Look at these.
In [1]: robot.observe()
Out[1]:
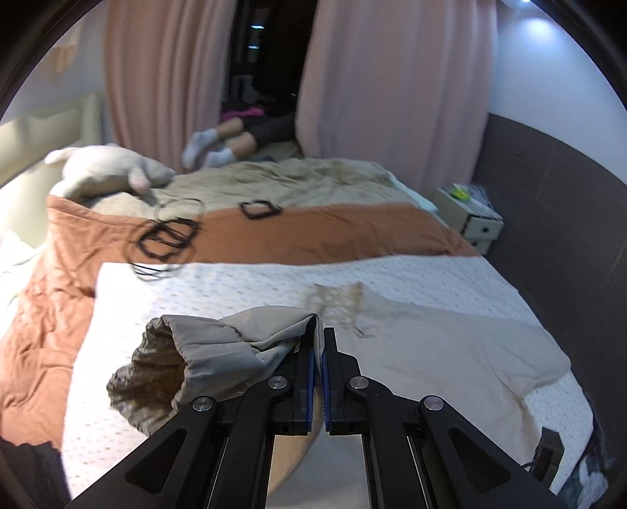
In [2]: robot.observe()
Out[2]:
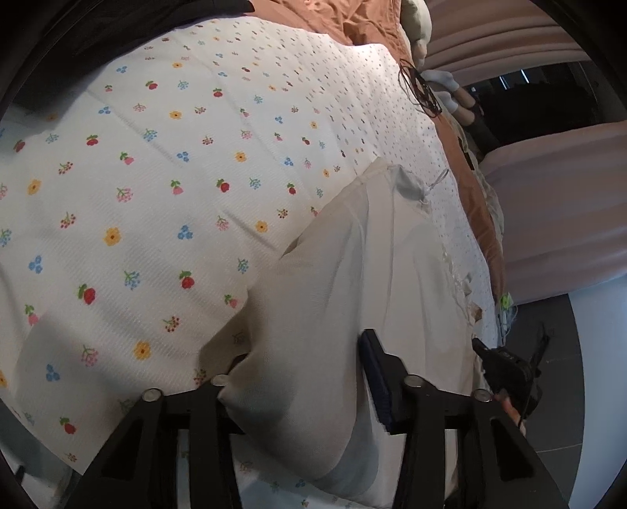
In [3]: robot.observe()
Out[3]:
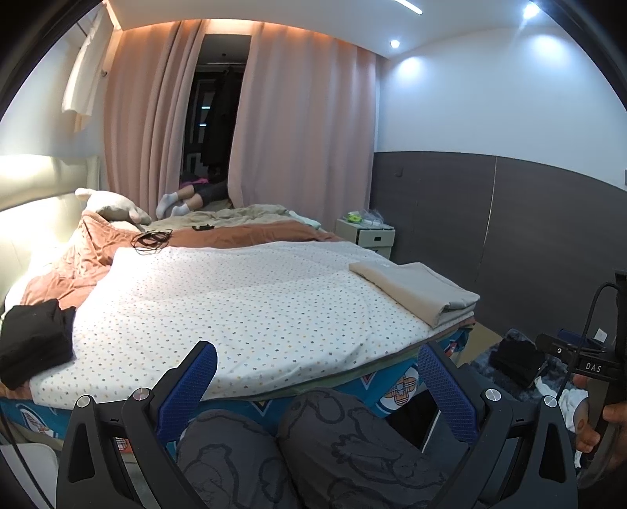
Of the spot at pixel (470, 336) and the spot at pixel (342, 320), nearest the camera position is the spot at pixel (342, 320).
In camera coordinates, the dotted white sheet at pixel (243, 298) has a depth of 71.4 cm.
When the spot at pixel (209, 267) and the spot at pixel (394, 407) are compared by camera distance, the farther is the spot at pixel (209, 267).
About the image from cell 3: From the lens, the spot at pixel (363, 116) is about 207.9 cm away.
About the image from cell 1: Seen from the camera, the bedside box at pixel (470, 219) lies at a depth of 126.9 cm.
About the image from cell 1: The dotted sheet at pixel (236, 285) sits 56.1 cm from the camera.
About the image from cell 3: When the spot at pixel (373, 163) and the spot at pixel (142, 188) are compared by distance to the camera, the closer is the spot at pixel (142, 188).
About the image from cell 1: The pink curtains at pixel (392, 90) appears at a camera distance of 107.7 cm.
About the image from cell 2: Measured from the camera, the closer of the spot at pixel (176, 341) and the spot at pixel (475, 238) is the spot at pixel (176, 341).
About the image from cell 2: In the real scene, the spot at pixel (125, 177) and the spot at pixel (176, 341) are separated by 7.5 cm, point to point.
